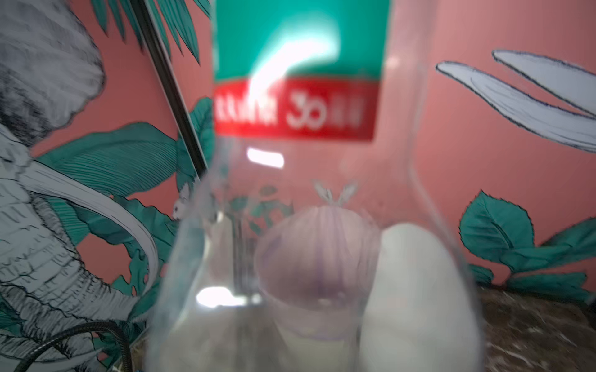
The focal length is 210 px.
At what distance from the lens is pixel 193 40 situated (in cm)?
62.8

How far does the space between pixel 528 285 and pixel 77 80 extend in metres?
1.30

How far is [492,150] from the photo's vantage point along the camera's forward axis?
18.83 inches

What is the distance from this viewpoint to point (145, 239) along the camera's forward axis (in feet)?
2.24

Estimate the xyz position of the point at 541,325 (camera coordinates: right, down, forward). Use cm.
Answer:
(58.7, 29.7, 49.7)

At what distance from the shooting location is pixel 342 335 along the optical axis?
14.2 cm

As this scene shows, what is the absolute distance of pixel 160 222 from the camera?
2.383ft

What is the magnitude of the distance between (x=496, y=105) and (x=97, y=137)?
969 millimetres

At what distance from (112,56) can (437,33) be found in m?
0.82

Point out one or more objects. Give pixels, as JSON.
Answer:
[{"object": "bin", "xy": [319, 257]}]

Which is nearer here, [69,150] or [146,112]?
[69,150]

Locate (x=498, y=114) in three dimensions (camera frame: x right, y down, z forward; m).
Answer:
(0.433, -0.157, 0.447)

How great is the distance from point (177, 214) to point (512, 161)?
999 millimetres

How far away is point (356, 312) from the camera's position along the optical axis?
18.9 cm

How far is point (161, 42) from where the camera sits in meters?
0.67

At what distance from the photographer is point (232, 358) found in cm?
8.2

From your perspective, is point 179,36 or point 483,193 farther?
point 179,36
